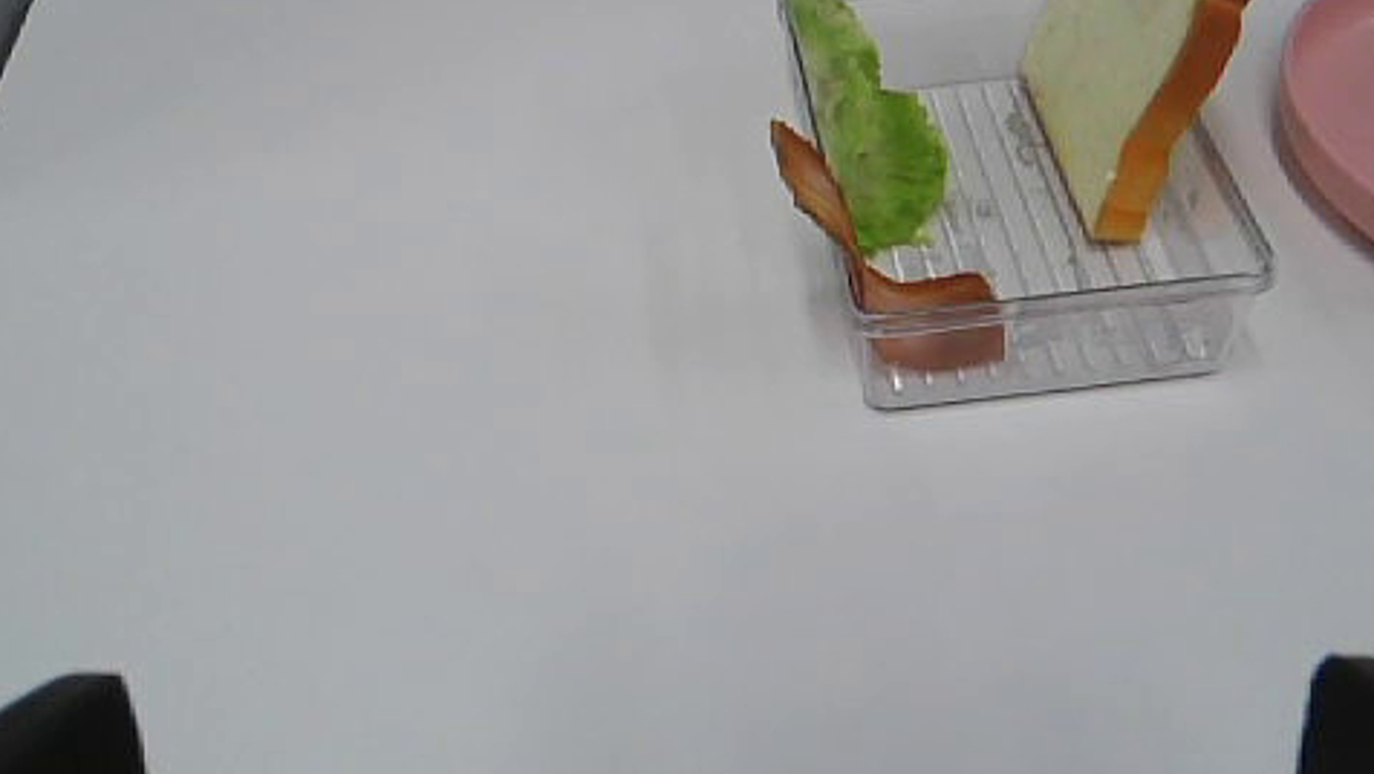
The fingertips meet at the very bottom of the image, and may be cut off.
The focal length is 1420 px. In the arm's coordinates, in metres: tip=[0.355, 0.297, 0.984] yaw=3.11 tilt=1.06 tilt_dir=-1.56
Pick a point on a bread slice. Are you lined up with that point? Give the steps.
Bread slice: pixel (1132, 47)
Spot straight below the gripper: below the picture
Offset right in the picture ≈ 0.133 m
Offset up in the picture ≈ 0.354 m
Picture right, in the arm's axes = (cos(yaw), sin(yaw)) = (cos(3.11), sin(3.11)) = (-1.000, 0.032)
Picture up, in the arm's axes = (-sin(yaw), cos(yaw)) = (-0.032, -1.000)
Move = offset right × picture right + offset up × picture up = 0.133 × (-1.000, 0.032) + 0.354 × (-0.032, -1.000) = (-0.144, -0.350) m
Goal = tip + move = (0.355, 0.297) + (-0.144, -0.350) = (0.211, -0.053) m
Distance to move = √((-0.144)² + (-0.350)²) = 0.378 m
Lined up (within 0.02 m)? 0.378 ≥ 0.02, so no
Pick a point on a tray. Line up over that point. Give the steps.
Tray: pixel (1086, 316)
Spot straight below the gripper: below the picture
Offset right in the picture ≈ 0.107 m
Offset up in the picture ≈ 0.259 m
Picture right, in the arm's axes = (cos(yaw), sin(yaw)) = (cos(3.11), sin(3.11)) = (-1.000, 0.032)
Picture up, in the arm's axes = (-sin(yaw), cos(yaw)) = (-0.032, -1.000)
Move = offset right × picture right + offset up × picture up = 0.107 × (-1.000, 0.032) + 0.259 × (-0.032, -1.000) = (-0.115, -0.256) m
Goal = tip + move = (0.355, 0.297) + (-0.115, -0.256) = (0.240, 0.041) m
Distance to move = √((-0.115)² + (-0.256)²) = 0.281 m
Lined up before moving (within 0.02 m)? 0.281 ≥ 0.02, so no
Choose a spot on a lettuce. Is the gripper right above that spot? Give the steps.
Lettuce: pixel (881, 142)
Spot straight below the gripper: below the picture
Offset right in the picture ≈ 0.047 m
Offset up in the picture ≈ 0.342 m
Picture right, in the arm's axes = (cos(yaw), sin(yaw)) = (cos(3.11), sin(3.11)) = (-1.000, 0.032)
Picture up, in the arm's axes = (-sin(yaw), cos(yaw)) = (-0.032, -1.000)
Move = offset right × picture right + offset up × picture up = 0.047 × (-1.000, 0.032) + 0.342 × (-0.032, -1.000) = (-0.058, -0.340) m
Goal = tip + move = (0.355, 0.297) + (-0.058, -0.340) = (0.297, -0.043) m
Distance to move = √((-0.058)² + (-0.340)²) = 0.345 m
Lined up (within 0.02 m)? 0.345 ≥ 0.02, so no
